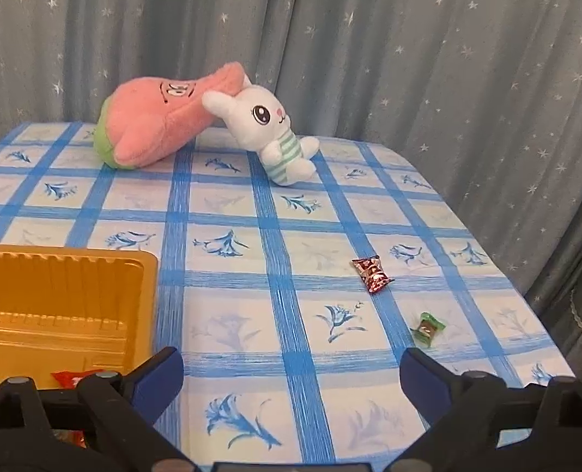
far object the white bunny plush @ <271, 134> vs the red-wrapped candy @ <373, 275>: The white bunny plush.
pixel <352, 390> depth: 345 mm.
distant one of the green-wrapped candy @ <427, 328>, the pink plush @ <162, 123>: The pink plush.
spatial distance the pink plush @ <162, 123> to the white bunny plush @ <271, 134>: 154 mm.
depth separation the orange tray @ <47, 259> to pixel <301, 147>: 303 mm.
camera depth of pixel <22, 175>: 520 mm.
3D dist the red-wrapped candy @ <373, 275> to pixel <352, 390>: 158 mm.
